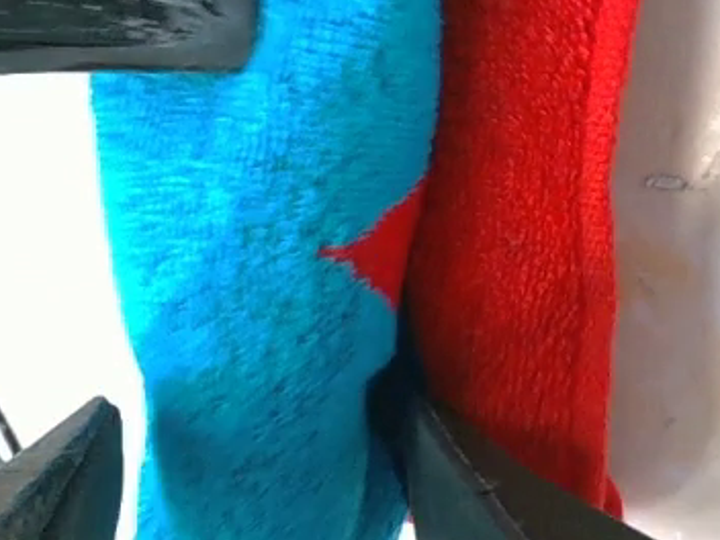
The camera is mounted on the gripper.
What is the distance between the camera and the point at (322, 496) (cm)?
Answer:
About 13.5 cm
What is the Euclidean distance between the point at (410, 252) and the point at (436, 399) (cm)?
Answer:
About 2.3 cm
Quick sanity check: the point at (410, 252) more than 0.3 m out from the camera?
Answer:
Nope
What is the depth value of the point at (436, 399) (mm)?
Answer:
About 140 mm
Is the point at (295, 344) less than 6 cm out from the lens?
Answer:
Nope
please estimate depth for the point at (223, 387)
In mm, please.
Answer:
About 130 mm
